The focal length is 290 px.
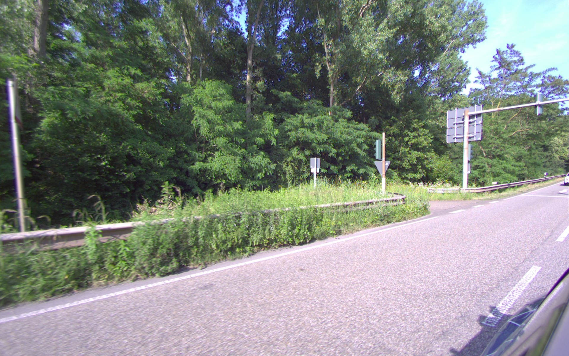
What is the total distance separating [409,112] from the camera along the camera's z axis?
35382mm

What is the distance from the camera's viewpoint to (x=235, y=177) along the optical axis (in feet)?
65.3

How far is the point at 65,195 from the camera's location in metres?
13.2

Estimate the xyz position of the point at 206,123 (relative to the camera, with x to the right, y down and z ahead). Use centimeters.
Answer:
(-454, -301, 1801)

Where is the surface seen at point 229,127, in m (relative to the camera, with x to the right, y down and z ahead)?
(-3.30, -2.90, 18.93)

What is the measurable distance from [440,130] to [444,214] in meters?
46.0

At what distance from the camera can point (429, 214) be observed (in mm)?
11361

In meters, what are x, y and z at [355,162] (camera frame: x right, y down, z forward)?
(7.54, -1.20, 29.77)

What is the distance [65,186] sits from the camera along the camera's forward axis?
12.5 meters

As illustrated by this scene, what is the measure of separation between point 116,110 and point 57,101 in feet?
8.07

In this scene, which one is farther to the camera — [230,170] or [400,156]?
[400,156]

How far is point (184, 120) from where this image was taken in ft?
66.9

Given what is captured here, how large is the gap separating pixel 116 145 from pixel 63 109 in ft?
8.45

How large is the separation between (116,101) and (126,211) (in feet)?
16.9

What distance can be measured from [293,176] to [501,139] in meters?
25.4

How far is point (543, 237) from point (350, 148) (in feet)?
67.3

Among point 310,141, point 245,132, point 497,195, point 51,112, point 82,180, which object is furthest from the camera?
point 310,141

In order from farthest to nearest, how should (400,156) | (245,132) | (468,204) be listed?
(400,156) > (245,132) > (468,204)

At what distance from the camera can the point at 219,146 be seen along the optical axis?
19.6m

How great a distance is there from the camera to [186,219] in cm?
530

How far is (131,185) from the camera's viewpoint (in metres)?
14.8

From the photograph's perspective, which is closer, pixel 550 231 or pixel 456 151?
pixel 550 231

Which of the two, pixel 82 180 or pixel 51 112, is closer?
pixel 82 180
